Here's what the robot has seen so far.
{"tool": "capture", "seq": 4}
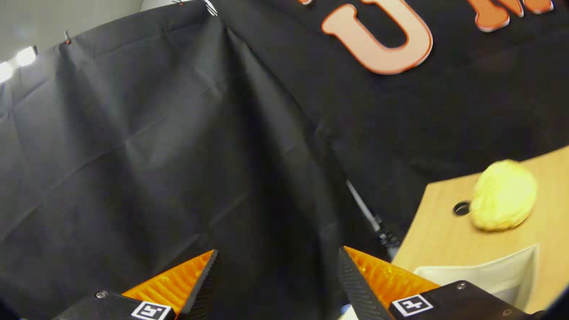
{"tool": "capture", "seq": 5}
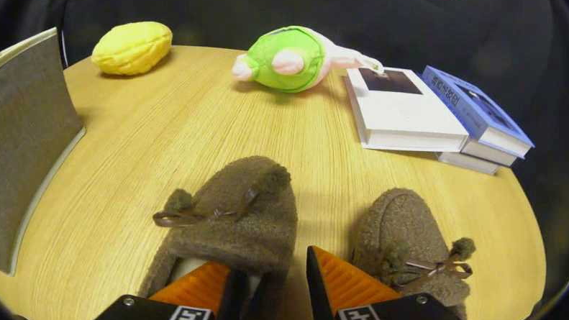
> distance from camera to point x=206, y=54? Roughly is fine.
Point x=206, y=54 sits about 19 inches away.
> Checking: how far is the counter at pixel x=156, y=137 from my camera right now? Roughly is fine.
Its depth is about 10 inches.
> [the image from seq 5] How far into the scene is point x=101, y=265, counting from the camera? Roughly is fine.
Around 5 inches.
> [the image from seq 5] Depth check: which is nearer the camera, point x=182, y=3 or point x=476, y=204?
Point x=476, y=204, by the look of it.
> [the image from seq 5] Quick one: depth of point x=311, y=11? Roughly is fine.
19 inches or so.
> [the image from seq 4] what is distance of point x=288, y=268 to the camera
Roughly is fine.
It's 30 inches away.
